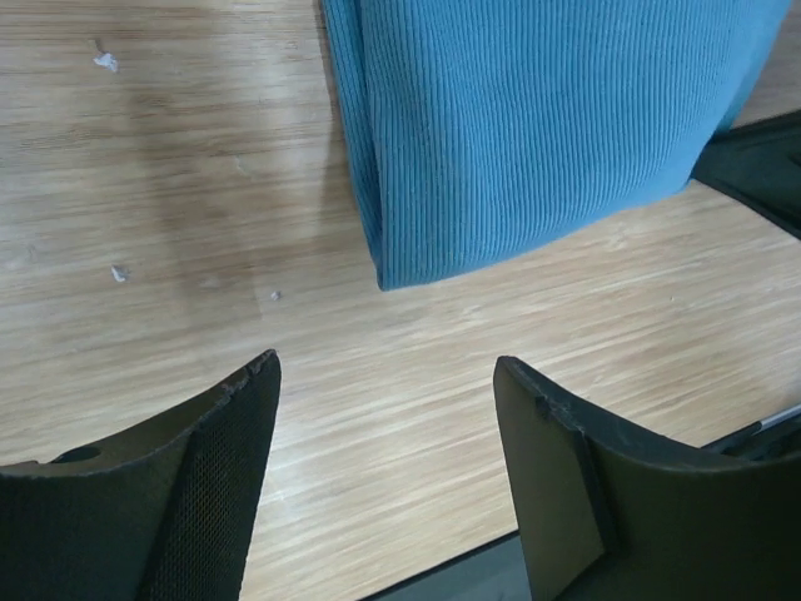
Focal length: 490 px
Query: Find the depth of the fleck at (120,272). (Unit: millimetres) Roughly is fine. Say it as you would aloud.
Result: one hundred thirty-eight millimetres
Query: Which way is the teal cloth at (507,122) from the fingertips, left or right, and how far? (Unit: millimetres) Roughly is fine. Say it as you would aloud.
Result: right thirty-six millimetres
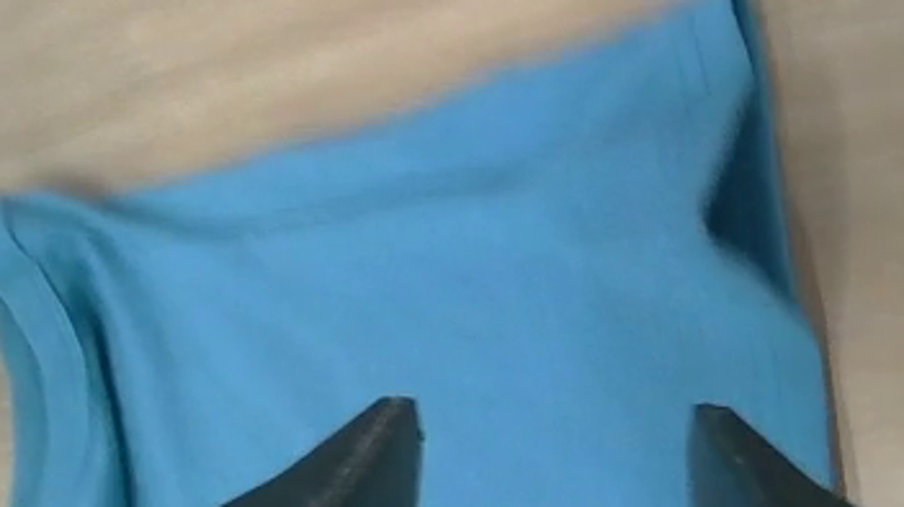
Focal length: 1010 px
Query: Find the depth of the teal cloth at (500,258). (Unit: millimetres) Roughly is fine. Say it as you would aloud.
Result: two hundred seventy-eight millimetres
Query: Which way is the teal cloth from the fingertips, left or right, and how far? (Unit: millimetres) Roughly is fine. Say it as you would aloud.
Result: left fifteen millimetres
